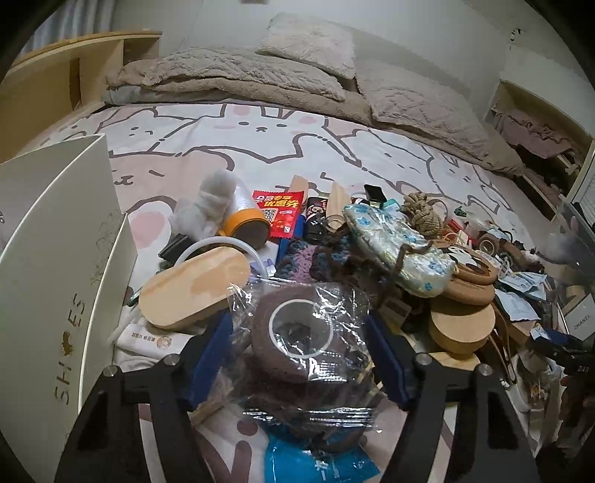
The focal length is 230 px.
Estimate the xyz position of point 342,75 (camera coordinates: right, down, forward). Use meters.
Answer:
(0.179, -0.680, 0.654)

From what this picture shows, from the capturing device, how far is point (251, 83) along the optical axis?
54.2 cm

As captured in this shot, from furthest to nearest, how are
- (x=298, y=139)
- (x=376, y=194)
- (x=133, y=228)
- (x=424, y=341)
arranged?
1. (x=298, y=139)
2. (x=376, y=194)
3. (x=133, y=228)
4. (x=424, y=341)

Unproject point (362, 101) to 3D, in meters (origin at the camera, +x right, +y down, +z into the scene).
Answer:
(0.237, -0.537, 0.644)

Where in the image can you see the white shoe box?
(56,260)

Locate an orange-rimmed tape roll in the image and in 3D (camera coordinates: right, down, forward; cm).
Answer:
(247,226), at (-4.1, -2.5, 19.5)

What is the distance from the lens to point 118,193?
0.238 metres

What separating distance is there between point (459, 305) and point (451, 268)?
4.7 centimetres

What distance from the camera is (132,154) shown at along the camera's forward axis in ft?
1.007

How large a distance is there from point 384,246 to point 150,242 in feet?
0.707

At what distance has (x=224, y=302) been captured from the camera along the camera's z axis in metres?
0.151

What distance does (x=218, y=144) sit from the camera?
36.5 cm

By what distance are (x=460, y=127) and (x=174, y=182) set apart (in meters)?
1.054

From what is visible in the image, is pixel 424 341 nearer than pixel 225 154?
Yes

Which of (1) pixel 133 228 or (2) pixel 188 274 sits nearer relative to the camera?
(2) pixel 188 274

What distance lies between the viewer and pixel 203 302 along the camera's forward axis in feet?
0.469

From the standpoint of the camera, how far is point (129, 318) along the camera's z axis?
138 mm

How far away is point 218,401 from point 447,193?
1.834ft

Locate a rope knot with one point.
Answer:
(424, 215)

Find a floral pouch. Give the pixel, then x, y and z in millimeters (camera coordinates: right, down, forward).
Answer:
(394, 245), at (60, -6, 129)

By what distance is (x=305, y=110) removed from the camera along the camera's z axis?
0.614 m
